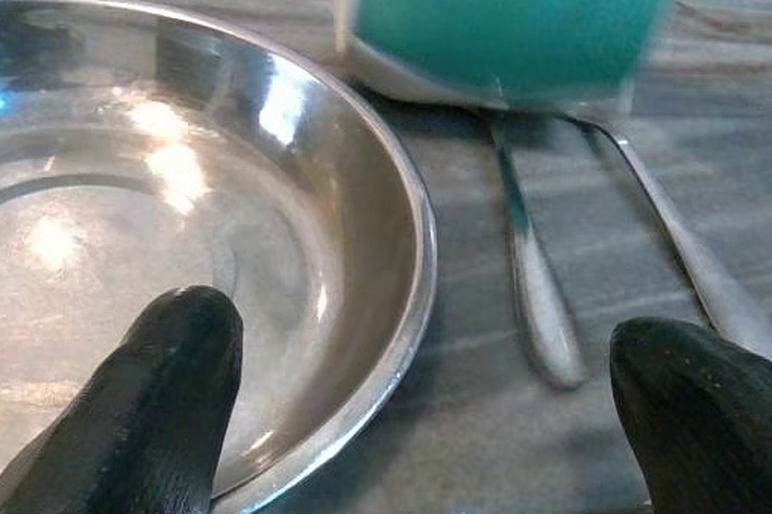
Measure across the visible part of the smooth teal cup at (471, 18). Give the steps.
True size ~ 10.3 cm
Edge pixels: (337, 18), (657, 18)
Size in the image = 657 - 337 = 320 px
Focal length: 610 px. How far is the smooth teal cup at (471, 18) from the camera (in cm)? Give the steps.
Distance from the camera = focal length * true size / size in the image = 610 * 10.3 / 320 = 19.6 cm
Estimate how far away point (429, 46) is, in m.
0.19
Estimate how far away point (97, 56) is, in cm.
18.0
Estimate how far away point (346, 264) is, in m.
0.17
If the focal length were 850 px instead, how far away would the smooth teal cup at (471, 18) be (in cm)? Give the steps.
Distance from the camera = focal length * true size / size in the image = 850 * 10.3 / 320 = 27.4 cm
